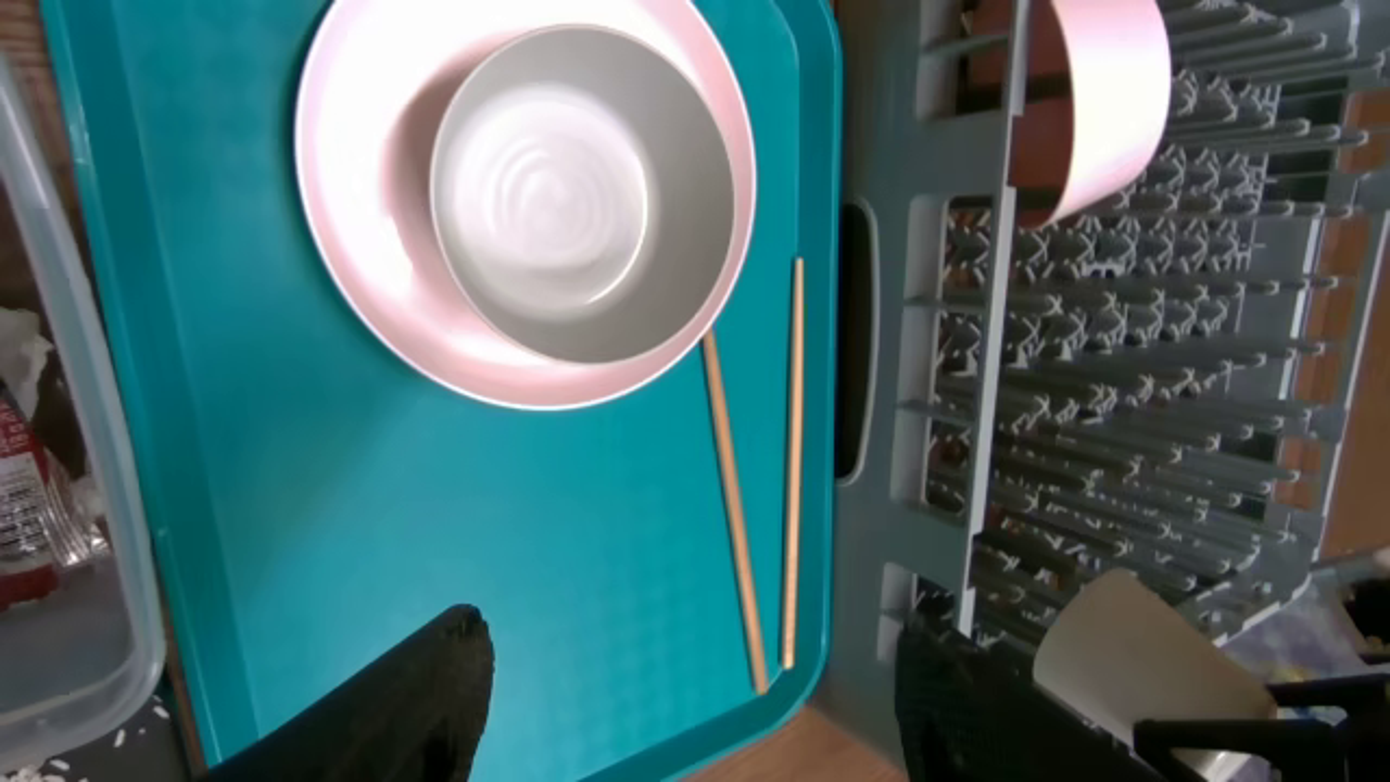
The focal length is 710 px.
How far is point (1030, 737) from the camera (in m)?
0.06
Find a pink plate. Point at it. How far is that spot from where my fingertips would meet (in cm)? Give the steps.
Where the fingertips would meet: pixel (690, 640), depth ~ 9.5 cm
Pink plate: pixel (398, 51), depth ~ 25.4 cm
Forward = object depth - fingertip depth = 25.4 - 9.5 = 15.9 cm
Right of the fingertips ~ -10.7 cm
Down from the fingertips ~ -15.7 cm
Total distance = sqrt(forward**2 + right**2 + down**2) = sqrt(15.9**2 + (-10.7)**2 + (-15.7)**2) = 24.8 cm
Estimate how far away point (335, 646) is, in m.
0.29
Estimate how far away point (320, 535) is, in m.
0.28
